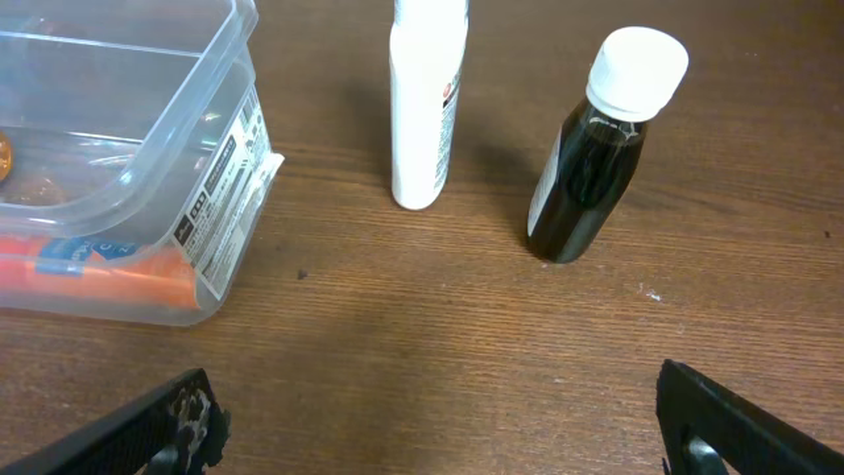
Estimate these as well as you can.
Which way would a fan aimed from the white cap @ (640, 65) at the white bottle @ (420, 50) push the air, right or left as seen by the camera? Left.
A pointer held at the orange tube @ (156, 281) should indicate the white bottle @ (420, 50). Which way in the image does it aim horizontally, left or right? Right.
To grab the orange tube @ (156, 281) from the side while staying clear of the white cap @ (640, 65), approach from its left or right side, camera's view? Left.
Which of the orange tube @ (156, 281) or the white cap @ (640, 65) leaves more empty space between itself and the top of the image? The orange tube.
